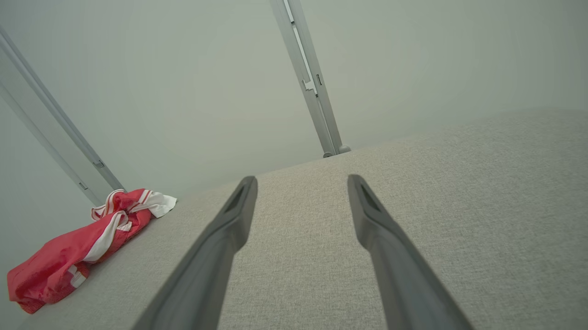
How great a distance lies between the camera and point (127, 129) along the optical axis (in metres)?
0.841

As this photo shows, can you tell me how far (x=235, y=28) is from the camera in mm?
645

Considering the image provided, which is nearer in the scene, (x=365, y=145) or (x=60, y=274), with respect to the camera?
(x=60, y=274)

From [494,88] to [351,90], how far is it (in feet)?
1.261

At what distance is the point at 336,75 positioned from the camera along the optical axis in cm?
65.6

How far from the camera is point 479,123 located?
1.260 feet

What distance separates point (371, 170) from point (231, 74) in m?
0.545

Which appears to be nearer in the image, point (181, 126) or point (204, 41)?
point (204, 41)

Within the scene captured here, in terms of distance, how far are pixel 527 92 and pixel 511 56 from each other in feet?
0.382

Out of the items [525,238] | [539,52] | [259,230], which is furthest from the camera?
[539,52]

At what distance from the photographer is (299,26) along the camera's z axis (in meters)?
0.631

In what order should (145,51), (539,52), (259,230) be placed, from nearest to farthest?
(259,230)
(539,52)
(145,51)

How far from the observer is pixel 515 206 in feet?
0.732

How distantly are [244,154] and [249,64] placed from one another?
0.298 metres

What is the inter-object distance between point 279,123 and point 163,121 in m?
0.422

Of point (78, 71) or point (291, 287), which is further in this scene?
point (78, 71)

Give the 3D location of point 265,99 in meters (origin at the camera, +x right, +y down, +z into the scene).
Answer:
(-0.087, -0.205, 0.715)

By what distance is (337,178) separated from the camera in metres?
0.380

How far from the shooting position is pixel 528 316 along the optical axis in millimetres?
149

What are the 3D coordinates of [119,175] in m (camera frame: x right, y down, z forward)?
(-0.740, 0.051, 0.948)

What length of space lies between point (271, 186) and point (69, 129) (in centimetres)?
94.3

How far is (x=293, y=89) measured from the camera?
690mm

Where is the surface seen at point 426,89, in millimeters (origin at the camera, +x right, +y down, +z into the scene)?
(373, -210, 626)
